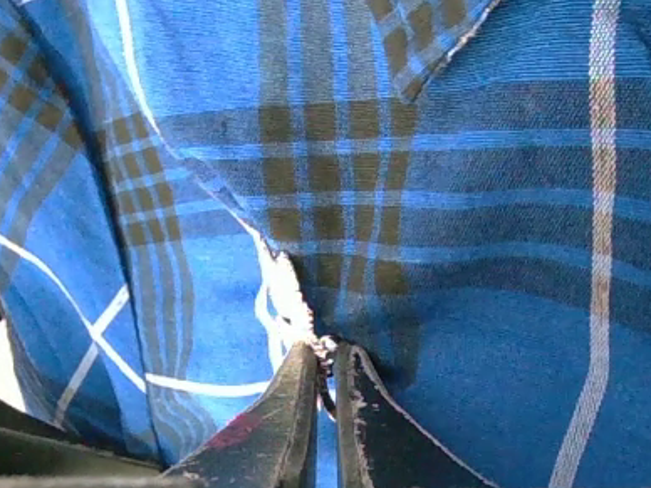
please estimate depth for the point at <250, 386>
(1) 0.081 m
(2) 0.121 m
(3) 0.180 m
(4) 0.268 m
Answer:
3
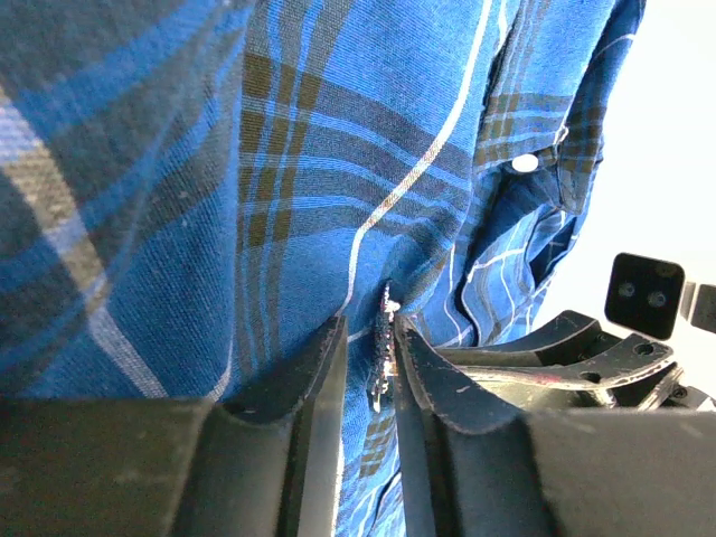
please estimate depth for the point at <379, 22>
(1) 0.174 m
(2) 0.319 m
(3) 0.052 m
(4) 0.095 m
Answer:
4
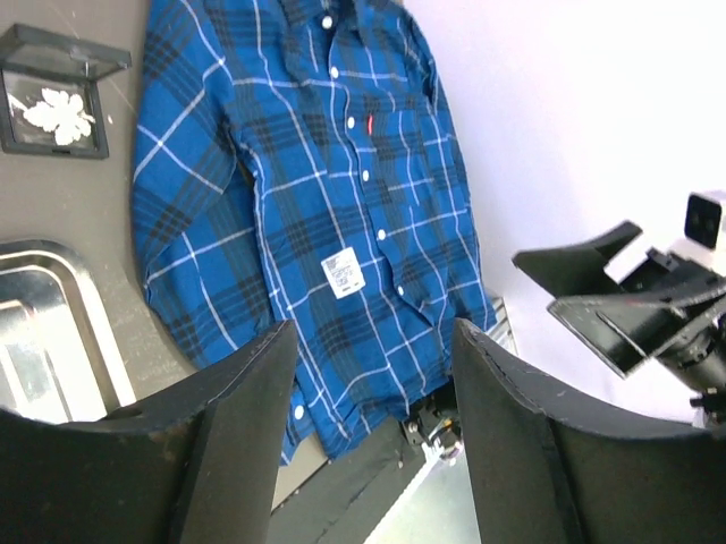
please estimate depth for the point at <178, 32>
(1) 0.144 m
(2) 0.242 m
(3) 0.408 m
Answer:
3
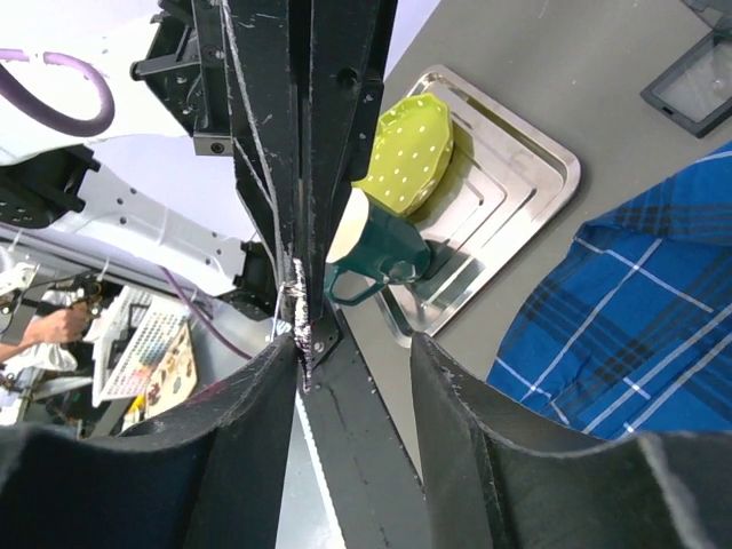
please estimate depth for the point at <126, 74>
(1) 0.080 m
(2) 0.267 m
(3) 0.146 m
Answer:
2
